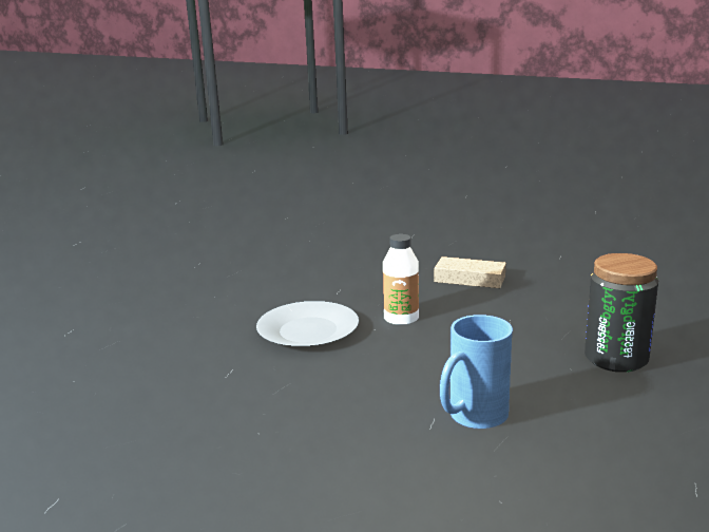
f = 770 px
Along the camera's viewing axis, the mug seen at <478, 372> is 85 centimeters out.
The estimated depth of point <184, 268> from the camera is 138 centimeters.
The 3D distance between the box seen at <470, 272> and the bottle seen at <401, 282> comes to 18 centimeters.
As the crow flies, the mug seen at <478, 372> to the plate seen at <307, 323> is 36 centimeters.
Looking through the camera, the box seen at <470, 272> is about 125 centimeters away.
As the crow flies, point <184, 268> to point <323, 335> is 38 centimeters.
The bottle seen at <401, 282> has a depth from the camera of 111 centimeters.
